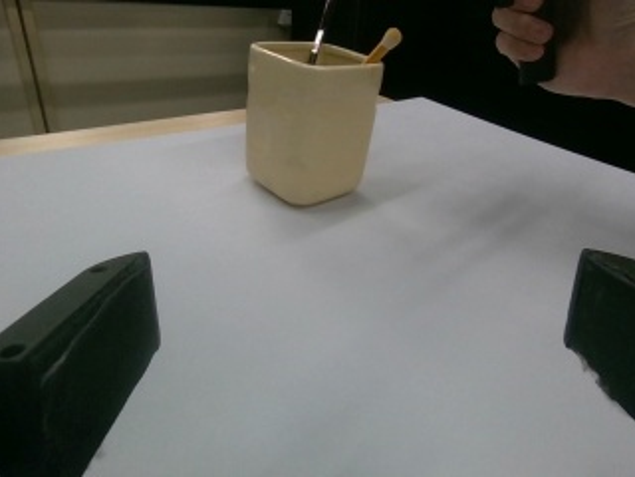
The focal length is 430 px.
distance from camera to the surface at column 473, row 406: 208 millimetres
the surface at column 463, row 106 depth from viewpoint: 1192 millimetres
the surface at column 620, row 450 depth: 198 millimetres
